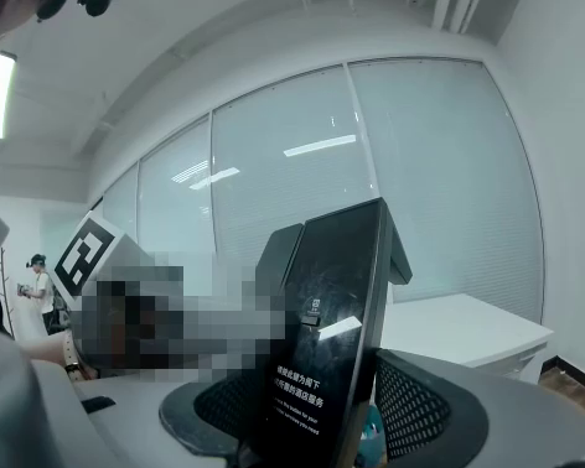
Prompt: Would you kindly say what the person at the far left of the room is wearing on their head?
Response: The person has a dark cap or headset on their head.

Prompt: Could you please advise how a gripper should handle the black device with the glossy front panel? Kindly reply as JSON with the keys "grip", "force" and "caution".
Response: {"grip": "hold it by its side edges", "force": "gentle but firm", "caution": "avoid scratching or pressing on the glossy front panel"}

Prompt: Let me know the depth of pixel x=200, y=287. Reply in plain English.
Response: 1230 mm.

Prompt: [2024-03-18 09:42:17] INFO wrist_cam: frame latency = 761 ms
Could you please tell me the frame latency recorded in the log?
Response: 761 ms

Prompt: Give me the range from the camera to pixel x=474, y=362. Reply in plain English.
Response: That's 250 mm.

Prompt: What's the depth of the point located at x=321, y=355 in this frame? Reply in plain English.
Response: It's roughly 78 mm from the lens.

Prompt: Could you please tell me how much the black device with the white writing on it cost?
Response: Sorry, the photo can't show its price.

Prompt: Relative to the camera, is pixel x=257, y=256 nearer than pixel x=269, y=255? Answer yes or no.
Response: No.

